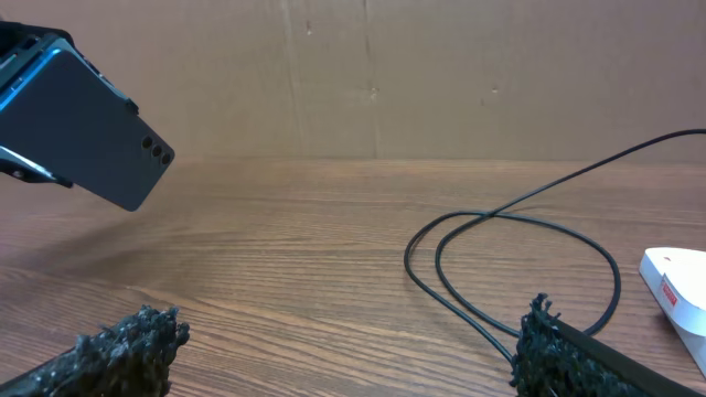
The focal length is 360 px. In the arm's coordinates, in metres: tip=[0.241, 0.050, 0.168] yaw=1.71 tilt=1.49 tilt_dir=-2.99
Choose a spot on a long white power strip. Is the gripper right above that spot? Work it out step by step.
Long white power strip: pixel (682, 290)
Going straight down, the gripper lands: below the picture
Offset right in the picture ≈ 0.224 m
Offset up in the picture ≈ 0.125 m
Picture right, in the arm's axes = (cos(yaw), sin(yaw)) = (cos(1.71), sin(1.71)) = (-0.139, 0.990)
Picture up, in the arm's axes = (-sin(yaw), cos(yaw)) = (-0.990, -0.139)
Move = offset right × picture right + offset up × picture up = 0.224 × (-0.139, 0.990) + 0.125 × (-0.990, -0.139) = (-0.155, 0.204) m
Goal = tip + move = (0.241, 0.050) + (-0.155, 0.204) = (0.086, 0.254) m
Length of the move = √((-0.155)² + 0.204²) = 0.256 m
Lined up (within 0.02 m)? 0.256 ≥ 0.02, so no
